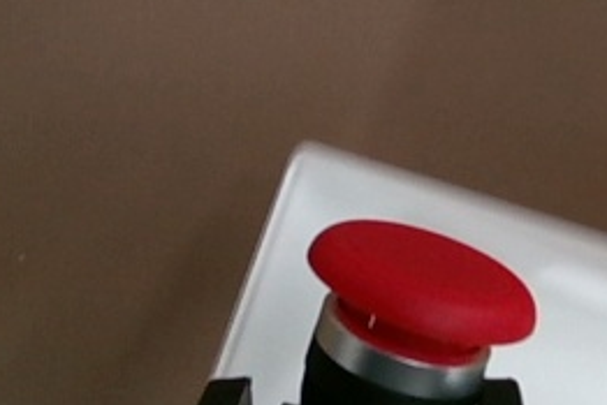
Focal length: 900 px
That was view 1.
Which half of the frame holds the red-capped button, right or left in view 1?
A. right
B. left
A
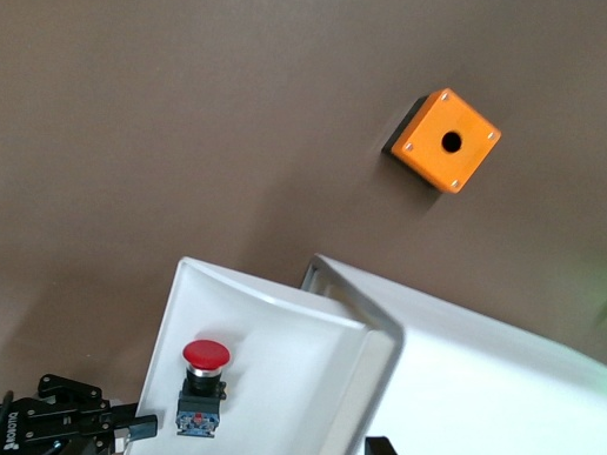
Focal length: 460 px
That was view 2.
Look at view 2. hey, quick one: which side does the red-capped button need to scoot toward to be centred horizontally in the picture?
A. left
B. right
B
